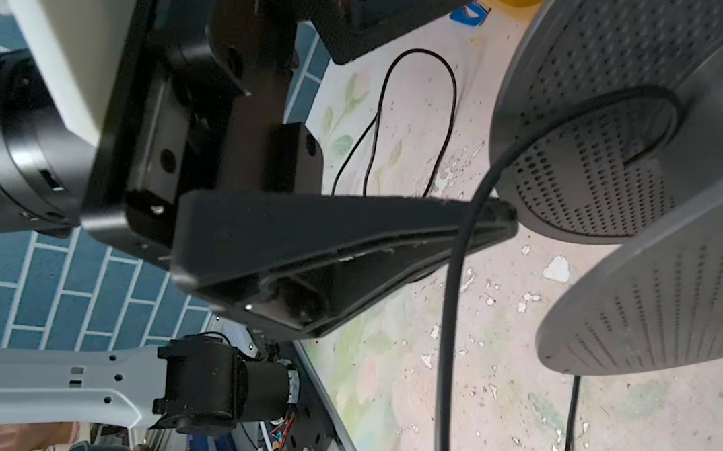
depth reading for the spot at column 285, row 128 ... 16.9 cm.
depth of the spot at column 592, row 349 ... 12.7 cm.
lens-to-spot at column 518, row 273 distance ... 32.6 cm.
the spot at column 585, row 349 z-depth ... 12.5 cm.
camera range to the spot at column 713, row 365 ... 20.8 cm.
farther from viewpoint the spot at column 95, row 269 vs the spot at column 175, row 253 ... The spot at column 95, row 269.
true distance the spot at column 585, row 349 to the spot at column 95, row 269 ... 74.7 cm.
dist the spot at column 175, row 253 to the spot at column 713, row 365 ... 25.5 cm.
